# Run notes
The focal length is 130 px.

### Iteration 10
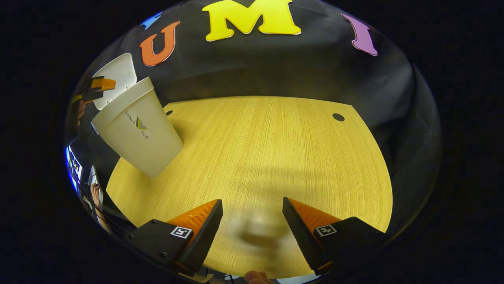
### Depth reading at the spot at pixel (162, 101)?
596 millimeters.


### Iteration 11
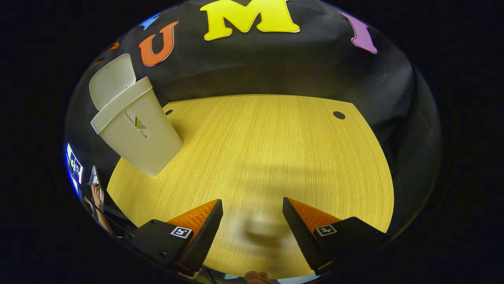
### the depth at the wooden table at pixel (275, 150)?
332 millimeters.

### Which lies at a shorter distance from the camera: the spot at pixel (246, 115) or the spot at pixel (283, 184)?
The spot at pixel (283, 184).

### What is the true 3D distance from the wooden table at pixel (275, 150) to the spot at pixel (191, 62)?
540 millimeters.

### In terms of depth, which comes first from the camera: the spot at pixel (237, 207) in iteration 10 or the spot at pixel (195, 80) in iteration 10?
The spot at pixel (237, 207) in iteration 10.

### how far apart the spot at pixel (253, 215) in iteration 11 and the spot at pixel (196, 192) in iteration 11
155 millimeters.

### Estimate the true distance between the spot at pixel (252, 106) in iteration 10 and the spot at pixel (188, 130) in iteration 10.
274 millimeters.

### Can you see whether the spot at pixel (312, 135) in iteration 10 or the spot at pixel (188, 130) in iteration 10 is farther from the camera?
The spot at pixel (188, 130) in iteration 10.

